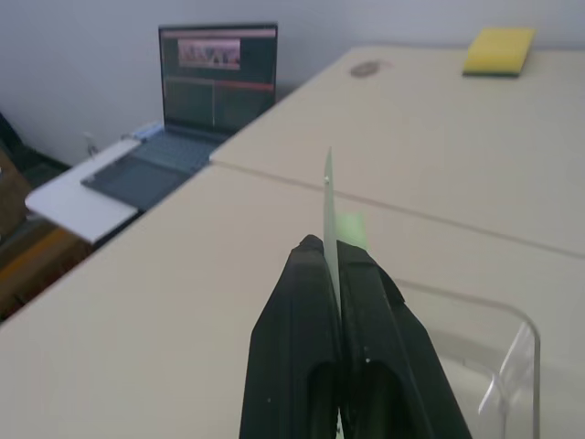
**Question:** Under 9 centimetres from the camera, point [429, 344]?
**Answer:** yes

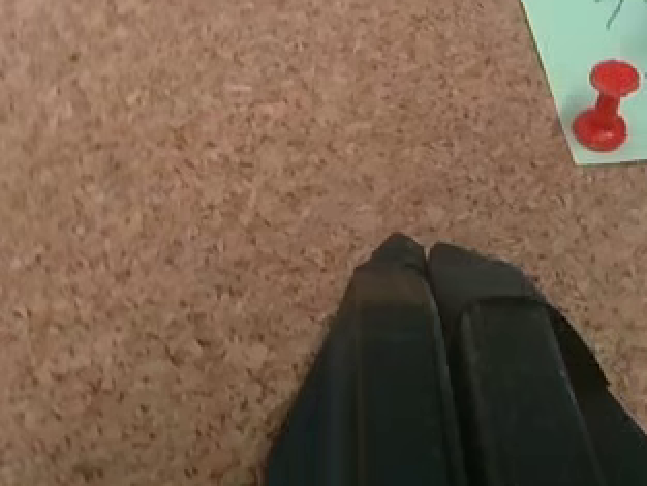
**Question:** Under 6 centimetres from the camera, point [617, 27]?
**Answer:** no

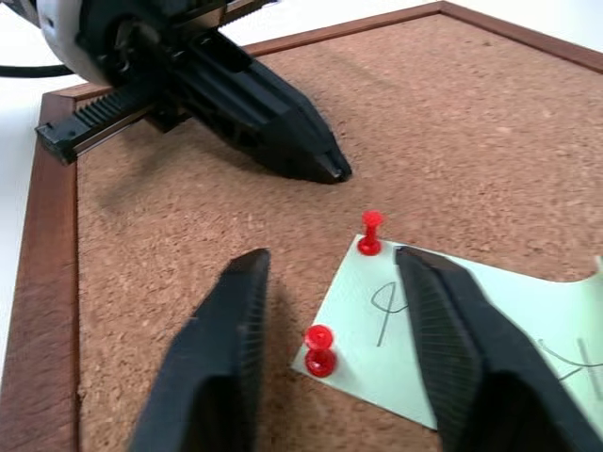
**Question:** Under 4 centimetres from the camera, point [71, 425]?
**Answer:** no

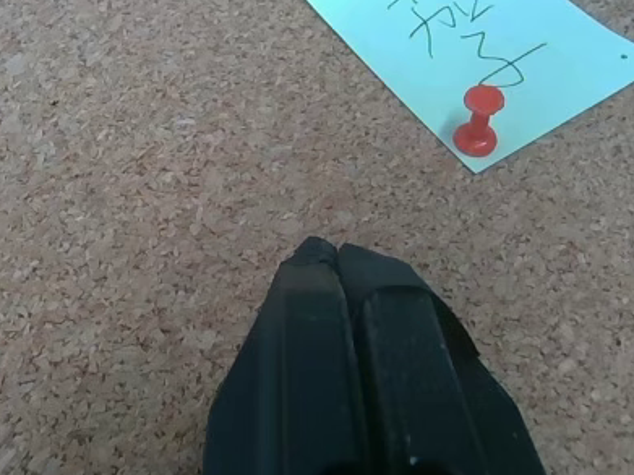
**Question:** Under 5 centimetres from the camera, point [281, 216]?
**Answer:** no

